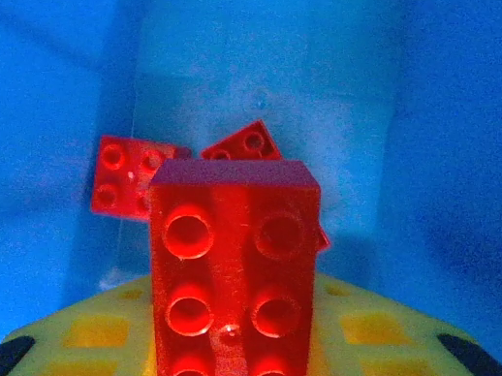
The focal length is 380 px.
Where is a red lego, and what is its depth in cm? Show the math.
Position in the image: (235, 223)
Edge pixels: (152, 271), (313, 271)
Size in pixels = 313 − 152 = 161 px
True size ≈ 2.7 cm
Depth = focal length × true size / size in pixels = 380 × 2.7 / 161 = 6.4 cm
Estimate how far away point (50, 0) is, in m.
0.12
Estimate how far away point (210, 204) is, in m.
0.06
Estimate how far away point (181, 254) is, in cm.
6.1
